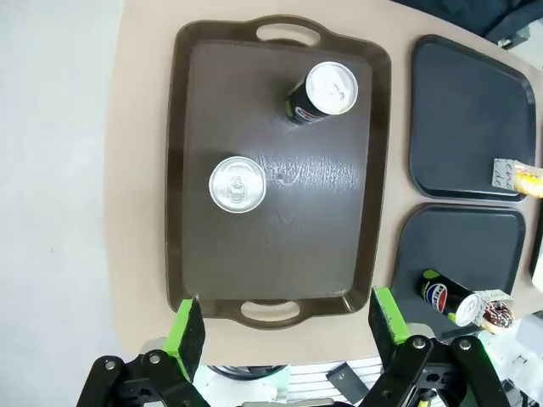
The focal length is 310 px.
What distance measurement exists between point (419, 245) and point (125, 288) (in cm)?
45.7

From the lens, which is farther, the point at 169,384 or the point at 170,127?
the point at 170,127

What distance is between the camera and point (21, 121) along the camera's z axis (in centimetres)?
31.7

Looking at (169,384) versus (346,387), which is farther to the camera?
(346,387)

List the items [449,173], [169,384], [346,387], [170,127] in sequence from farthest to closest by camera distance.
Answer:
[346,387]
[449,173]
[170,127]
[169,384]

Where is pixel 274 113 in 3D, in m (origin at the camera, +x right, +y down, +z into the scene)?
(-0.004, -0.136, 0.378)

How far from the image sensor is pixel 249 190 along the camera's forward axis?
27.7cm

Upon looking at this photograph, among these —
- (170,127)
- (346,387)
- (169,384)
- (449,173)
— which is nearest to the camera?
(169,384)

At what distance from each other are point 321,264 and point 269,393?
1.301ft

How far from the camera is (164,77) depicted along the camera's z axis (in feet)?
1.134

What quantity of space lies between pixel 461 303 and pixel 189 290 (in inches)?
15.14

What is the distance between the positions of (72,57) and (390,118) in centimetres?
46.2

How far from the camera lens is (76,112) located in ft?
1.095

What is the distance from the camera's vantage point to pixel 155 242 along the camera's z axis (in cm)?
39.2

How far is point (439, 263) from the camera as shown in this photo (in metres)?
0.476

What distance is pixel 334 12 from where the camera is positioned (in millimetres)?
359

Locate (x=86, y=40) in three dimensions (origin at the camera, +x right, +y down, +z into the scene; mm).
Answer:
(-262, -245, 311)

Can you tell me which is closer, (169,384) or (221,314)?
(169,384)

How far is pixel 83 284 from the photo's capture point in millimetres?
388

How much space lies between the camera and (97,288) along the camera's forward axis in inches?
15.46

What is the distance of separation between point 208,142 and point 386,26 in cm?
31.4

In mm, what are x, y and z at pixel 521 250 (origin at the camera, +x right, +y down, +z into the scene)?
(529, 68, 515)

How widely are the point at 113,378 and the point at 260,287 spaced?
0.355 meters
